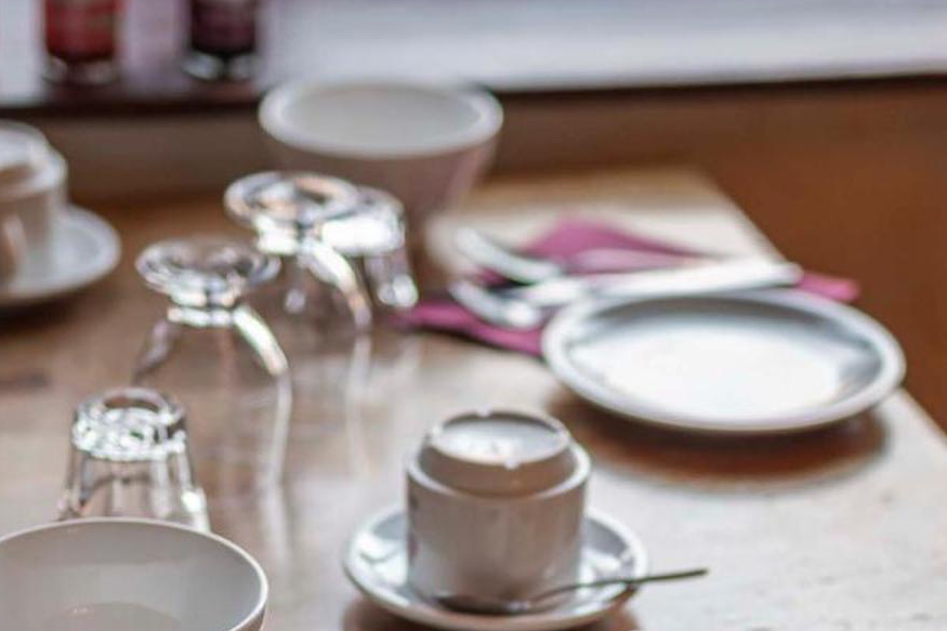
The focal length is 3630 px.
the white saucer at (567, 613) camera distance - 1.67 m
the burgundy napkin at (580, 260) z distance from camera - 2.07 m
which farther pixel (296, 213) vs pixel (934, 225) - Pixel (934, 225)
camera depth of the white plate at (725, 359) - 1.97 m
